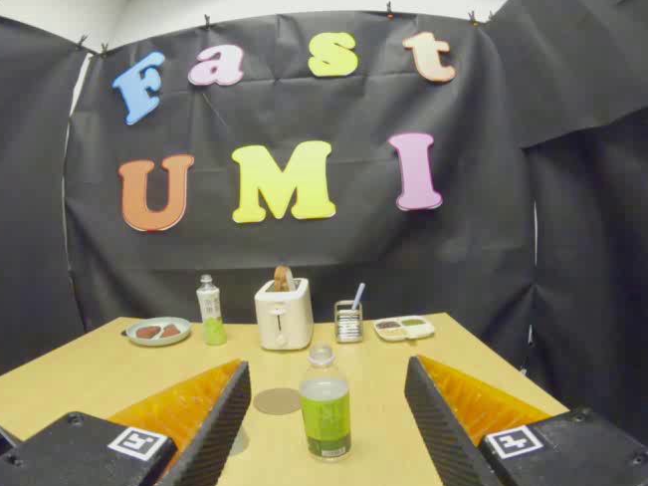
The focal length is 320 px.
- Depth reading at the white toaster at (x=284, y=314)? (in m) Digits only.
= 0.736
- For the utensil holder at (x=348, y=320) and the surface at (x=286, y=131), which is farther from the camera?
= surface at (x=286, y=131)
- Please compare the round brown coaster at (x=277, y=399) and the divided tray at (x=404, y=327) and say which is nearer to the camera.
= round brown coaster
- Determine whether the surface at (x=203, y=50) is located at a distance greater than 1.5 meters from the camera. Yes or no?
= no
- How far away from the viewer does the surface at (x=250, y=191) sit? (in m) Digits only.
= 1.050
- Tell me the distance from the camera to the surface at (x=174, y=152). (in m) Digits only.
= 1.053
